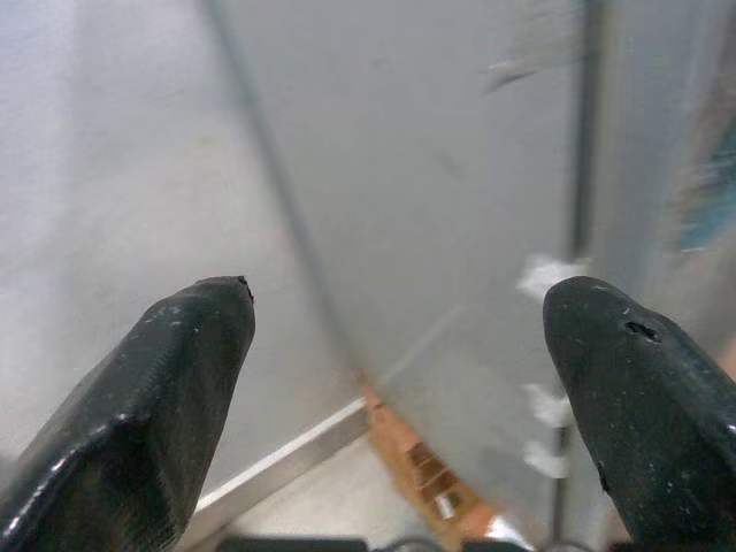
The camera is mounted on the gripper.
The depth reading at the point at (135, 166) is 54.9 cm.
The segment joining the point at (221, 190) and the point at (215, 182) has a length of 1.3 cm.
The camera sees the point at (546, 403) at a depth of 35.8 cm.
